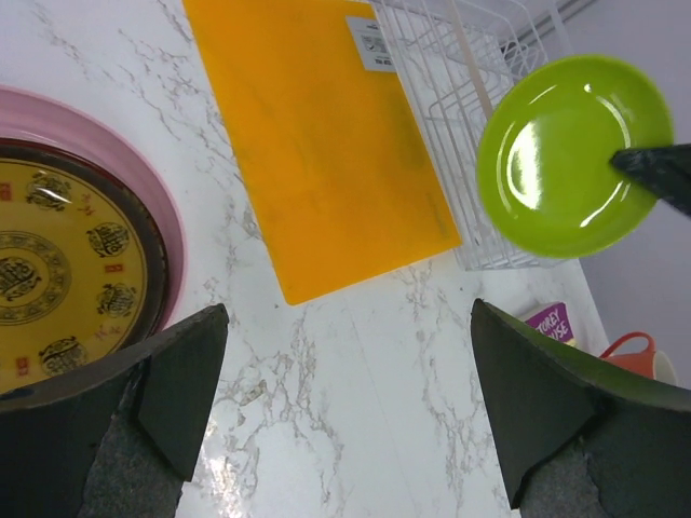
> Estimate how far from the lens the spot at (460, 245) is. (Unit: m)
Roughly 0.529 metres from the viewpoint.
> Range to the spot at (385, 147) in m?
Somewhere near 0.472 metres.
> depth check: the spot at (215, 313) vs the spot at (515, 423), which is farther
Probably the spot at (215, 313).
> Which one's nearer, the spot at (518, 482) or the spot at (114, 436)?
That would be the spot at (114, 436).
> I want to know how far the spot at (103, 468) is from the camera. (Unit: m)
0.076 metres.
